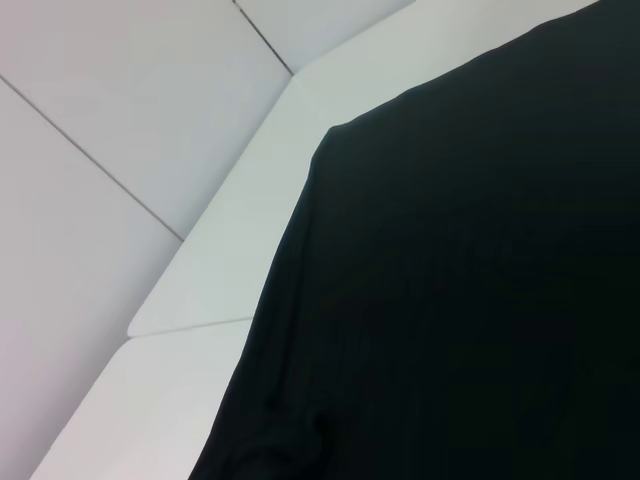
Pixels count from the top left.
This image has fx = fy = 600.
less depth (the spot at pixel (301, 214) vs the wall panel at pixel (101, 100))	the spot at pixel (301, 214)
camera depth of the spot at pixel (99, 465)	593 millimetres
distance from camera to the spot at pixel (536, 250)	394 millimetres
extra camera distance the spot at pixel (336, 141) compared to the spot at pixel (453, 189)	236 millimetres
the wall panel at pixel (101, 100) to the spot at pixel (536, 250) dist	655 millimetres
depth at the spot at pixel (88, 238)	808 millimetres
the spot at pixel (568, 85) range from camera	495 millimetres
